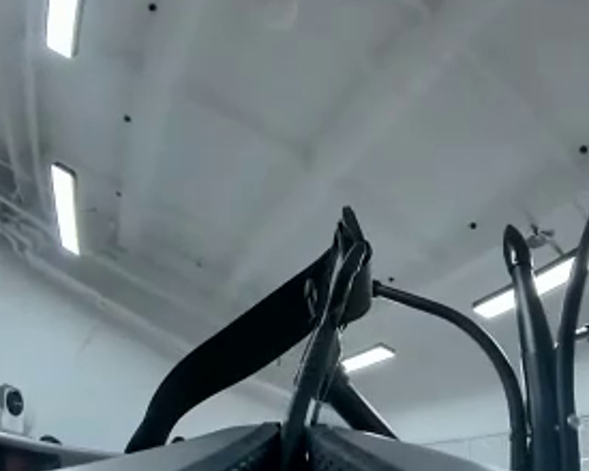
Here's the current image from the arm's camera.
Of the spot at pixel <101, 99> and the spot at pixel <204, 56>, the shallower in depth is the spot at pixel <204, 56>.
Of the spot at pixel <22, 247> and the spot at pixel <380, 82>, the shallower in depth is the spot at pixel <380, 82>.
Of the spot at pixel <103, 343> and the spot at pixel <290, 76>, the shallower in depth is the spot at pixel <290, 76>.
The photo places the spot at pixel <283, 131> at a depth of 265 cm.
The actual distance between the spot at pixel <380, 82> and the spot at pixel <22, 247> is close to 446 cm.
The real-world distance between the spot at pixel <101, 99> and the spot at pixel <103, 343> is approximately 292 cm.
